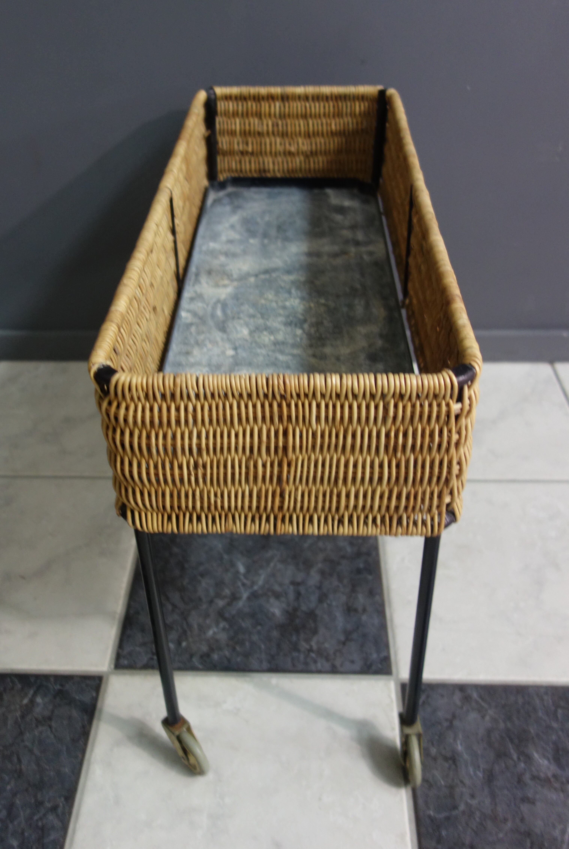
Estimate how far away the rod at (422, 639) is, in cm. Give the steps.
Edge pixels: (432, 536), (408, 725)
Physical size ≈ 21.2 cm
Apparent size = √((432 − 408)² + (725 − 536)²) = 191 px
Focal length ≈ 660 px
Depth = focal length × physical size / apparent size = 660 × 21.2 / 191 = 73.3 cm
